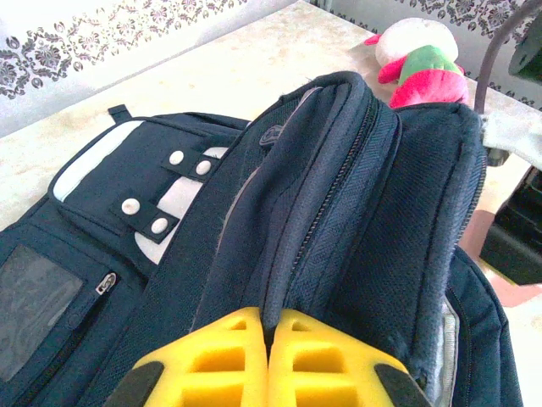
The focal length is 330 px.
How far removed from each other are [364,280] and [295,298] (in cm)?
2.1

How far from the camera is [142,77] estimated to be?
0.536m

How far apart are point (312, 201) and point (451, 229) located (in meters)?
0.037

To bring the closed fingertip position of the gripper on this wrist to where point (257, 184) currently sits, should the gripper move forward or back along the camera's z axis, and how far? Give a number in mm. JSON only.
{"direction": "forward", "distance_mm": 31}

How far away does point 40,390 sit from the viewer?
224mm

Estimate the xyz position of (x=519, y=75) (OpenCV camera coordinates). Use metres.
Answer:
(0.167, -0.086, 0.217)

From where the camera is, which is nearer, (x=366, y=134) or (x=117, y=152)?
(x=366, y=134)

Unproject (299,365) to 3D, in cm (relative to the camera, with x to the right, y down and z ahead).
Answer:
(0.7, 3.4, 7.1)

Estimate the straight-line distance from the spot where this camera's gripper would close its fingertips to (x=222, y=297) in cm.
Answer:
2.9

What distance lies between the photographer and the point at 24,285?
264 mm

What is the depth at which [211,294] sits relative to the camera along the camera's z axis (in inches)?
4.73

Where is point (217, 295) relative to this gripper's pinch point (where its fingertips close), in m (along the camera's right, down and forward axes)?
(-0.018, -0.002, 0.025)

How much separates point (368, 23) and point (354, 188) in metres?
0.759

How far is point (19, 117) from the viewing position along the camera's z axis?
46.1 cm

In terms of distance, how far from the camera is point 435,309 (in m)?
0.079

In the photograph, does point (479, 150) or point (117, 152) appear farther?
point (117, 152)

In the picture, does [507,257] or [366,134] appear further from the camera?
[507,257]

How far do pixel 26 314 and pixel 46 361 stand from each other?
1.69 inches

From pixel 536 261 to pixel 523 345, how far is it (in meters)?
0.123

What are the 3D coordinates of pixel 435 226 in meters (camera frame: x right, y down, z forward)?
(0.045, 0.005, 0.088)

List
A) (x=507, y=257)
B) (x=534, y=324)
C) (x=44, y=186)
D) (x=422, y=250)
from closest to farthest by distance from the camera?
(x=422, y=250) → (x=507, y=257) → (x=534, y=324) → (x=44, y=186)

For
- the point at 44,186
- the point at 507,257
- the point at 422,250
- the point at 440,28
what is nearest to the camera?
the point at 422,250

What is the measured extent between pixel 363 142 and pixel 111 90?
0.515m

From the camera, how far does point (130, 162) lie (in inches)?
13.19

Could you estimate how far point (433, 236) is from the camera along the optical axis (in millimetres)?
87

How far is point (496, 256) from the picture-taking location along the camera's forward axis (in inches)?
10.63

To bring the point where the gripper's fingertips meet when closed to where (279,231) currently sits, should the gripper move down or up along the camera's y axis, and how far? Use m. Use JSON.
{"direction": "up", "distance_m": 0.027}
